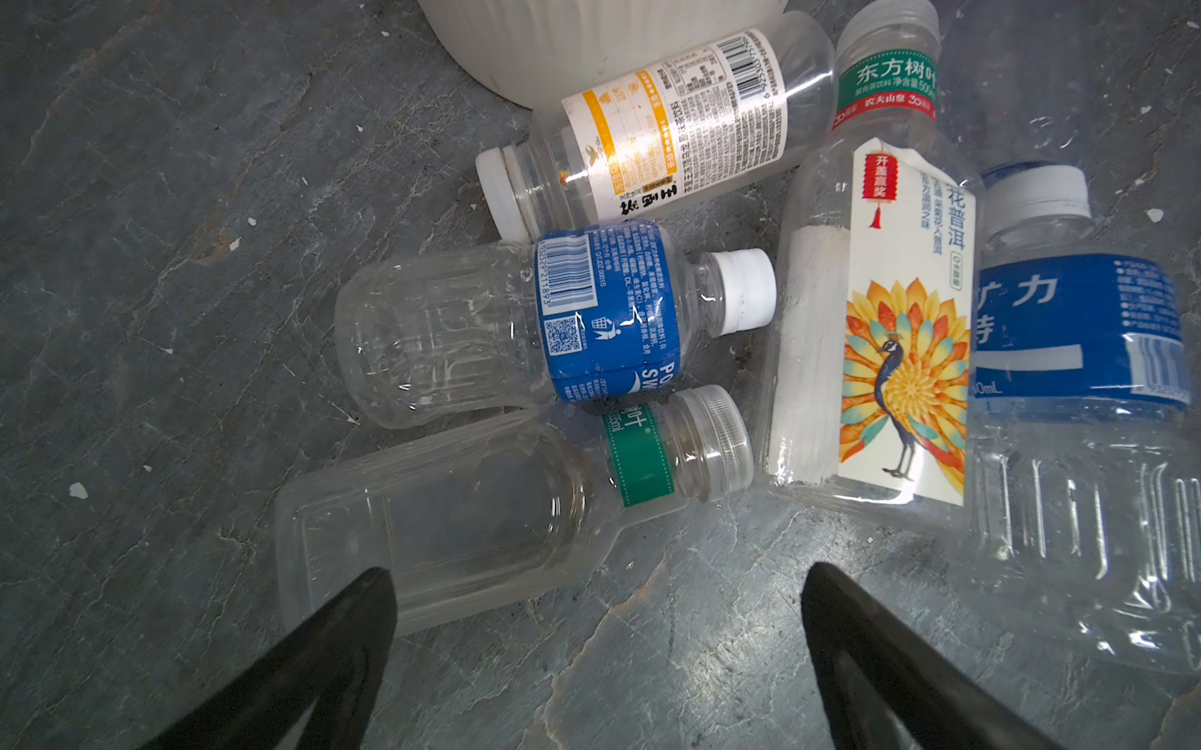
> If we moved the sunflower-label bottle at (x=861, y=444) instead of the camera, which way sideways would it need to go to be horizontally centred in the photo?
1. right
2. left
2.
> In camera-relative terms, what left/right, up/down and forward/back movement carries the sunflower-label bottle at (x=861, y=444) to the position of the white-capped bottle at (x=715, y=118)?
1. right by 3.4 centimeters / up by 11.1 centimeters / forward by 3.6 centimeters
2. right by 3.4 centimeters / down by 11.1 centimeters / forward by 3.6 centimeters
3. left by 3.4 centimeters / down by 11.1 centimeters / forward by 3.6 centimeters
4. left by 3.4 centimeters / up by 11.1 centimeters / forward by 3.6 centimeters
4.
